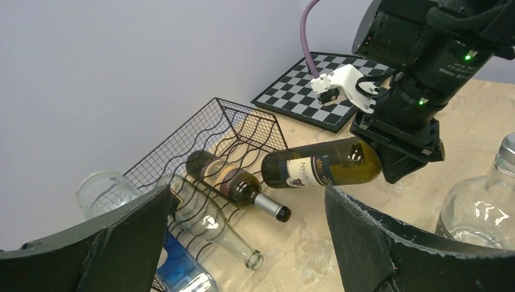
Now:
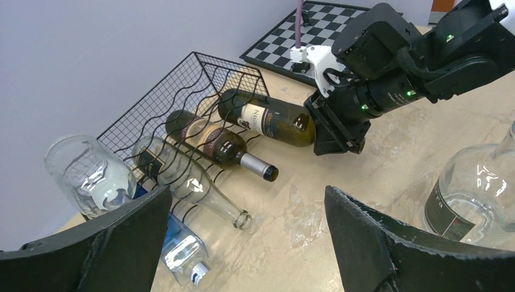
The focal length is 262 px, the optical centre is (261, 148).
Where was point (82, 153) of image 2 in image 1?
[109, 188]
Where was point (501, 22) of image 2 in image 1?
moved
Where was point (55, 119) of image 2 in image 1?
[85, 159]
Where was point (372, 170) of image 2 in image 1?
[380, 206]
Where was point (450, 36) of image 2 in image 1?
moved
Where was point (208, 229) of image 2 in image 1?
[220, 268]
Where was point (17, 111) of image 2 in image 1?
[54, 152]
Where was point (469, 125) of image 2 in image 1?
[471, 161]
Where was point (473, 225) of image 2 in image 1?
hidden
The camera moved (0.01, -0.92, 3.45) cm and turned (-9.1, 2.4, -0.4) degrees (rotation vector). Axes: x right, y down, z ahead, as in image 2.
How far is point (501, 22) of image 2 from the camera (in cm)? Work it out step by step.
Same point in image 1: it moved, so can't triangulate
Depth by eye: about 21.7 cm
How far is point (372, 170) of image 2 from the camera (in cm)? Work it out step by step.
Same point in image 1: (380, 206)
Lens distortion: small
With the camera's turn undone = (380, 206) rotated by (9.1, -2.4, 0.4) degrees = (364, 164)
Disparity in x = 364 - 372 = -8 px, too small to triangulate
Depth by eye: about 46.2 cm
